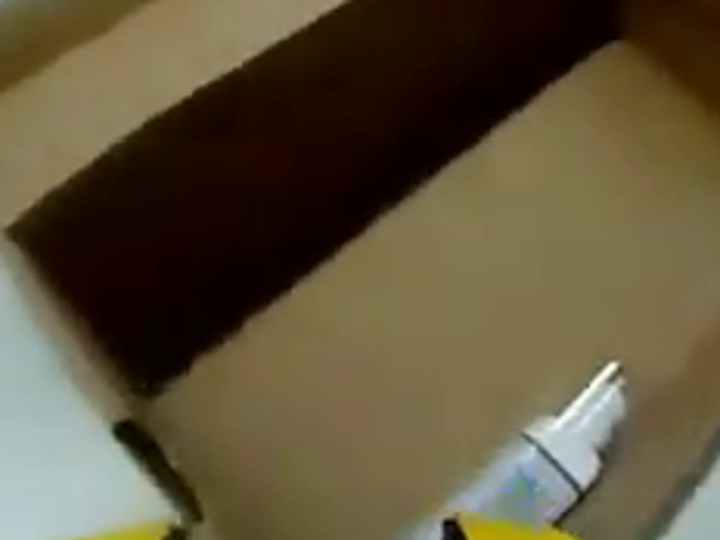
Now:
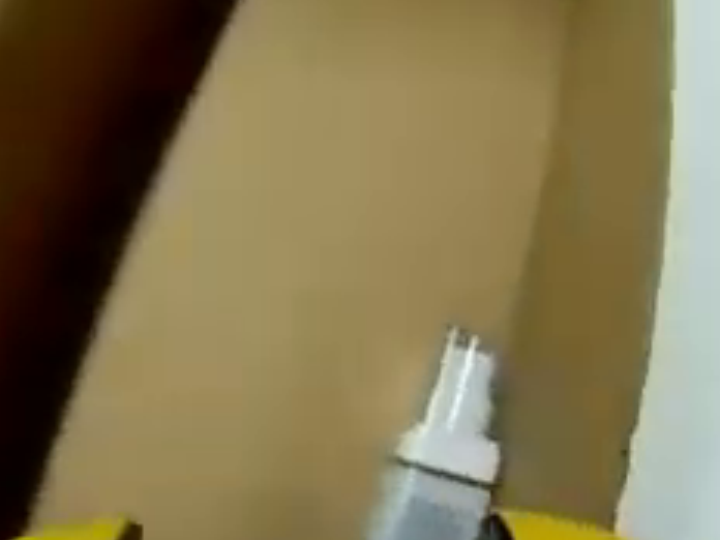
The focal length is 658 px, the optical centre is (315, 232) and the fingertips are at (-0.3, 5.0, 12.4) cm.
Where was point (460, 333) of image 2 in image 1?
[615, 370]
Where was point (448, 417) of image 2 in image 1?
[578, 423]
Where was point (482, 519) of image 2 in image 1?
[563, 516]
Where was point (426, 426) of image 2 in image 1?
[559, 422]
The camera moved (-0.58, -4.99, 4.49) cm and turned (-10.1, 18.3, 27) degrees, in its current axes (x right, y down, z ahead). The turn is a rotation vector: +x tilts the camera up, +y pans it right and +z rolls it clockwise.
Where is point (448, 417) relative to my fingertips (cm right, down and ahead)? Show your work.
Match in image 1: (578, 423)
Lens distortion: significant, but it mostly cancels in the depth
With the camera's turn undone = (578, 423) rotated by (10.1, -18.3, -27) degrees = (384, 216)
Disparity in y = 216 - 417 = -201 px
Pixels from centre = 216 - 232 = -16 px
Depth = (focal length · move down - pixels from centre · move ahead) / disparity = (658 · (-4.99) - (-16) · 4.49) / (-201) = (-3283.42 - (-71.84)) / (-201) = -3211.58 / (-201) = 16.0 cm
Right of the camera ≈ 3.4 cm
Down from the camera ≈ 4.7 cm
From the fingertips = (right, down, depth) - fingertips = (3.4, 4.7, 16.0) - (-0.3, 5.0, 12.4) = (3.7, -0.3, 3.6) cm
Would the fingertips close on that exact spot? no
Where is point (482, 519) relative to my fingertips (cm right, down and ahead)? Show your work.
Match in image 1: (563, 516)
Lens distortion: significant, but it mostly cancels in the depth
With the camera's turn undone = (563, 516) rotated by (10.1, -18.3, -27) degrees = (405, 295)
Disparity in y = 295 - 519 = -224 px
Pixels from centre = 295 - 232 = 63 px
Depth = (focal length · move down - pixels from centre · move ahead) / disparity = (658 · (-4.99) - 63 · 4.49) / (-224) = (-3283.42 - 282.87) / (-224) = -3566.29 / (-224) = 15.9 cm
Right of the camera ≈ 4.4 cm
Down from the camera ≈ 7.6 cm
From the fingertips = (right, down, depth) - fingertips = (4.4, 7.6, 15.9) - (-0.3, 5.0, 12.4) = (4.7, 2.6, 3.5) cm
Would the fingertips close on that exact spot? no
